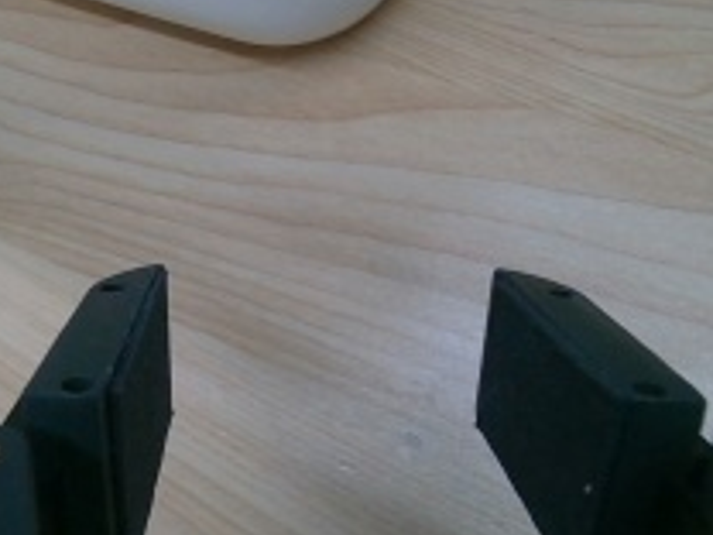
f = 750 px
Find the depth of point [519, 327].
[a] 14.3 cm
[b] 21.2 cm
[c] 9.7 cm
[c]
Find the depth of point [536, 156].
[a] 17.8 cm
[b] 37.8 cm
[a]
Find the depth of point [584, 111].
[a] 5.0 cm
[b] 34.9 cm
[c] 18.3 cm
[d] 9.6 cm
[c]
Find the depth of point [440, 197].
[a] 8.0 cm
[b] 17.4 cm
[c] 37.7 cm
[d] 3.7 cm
[b]
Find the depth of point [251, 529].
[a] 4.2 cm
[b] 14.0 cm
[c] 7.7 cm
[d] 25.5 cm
[b]
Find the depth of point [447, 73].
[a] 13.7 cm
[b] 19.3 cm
[b]
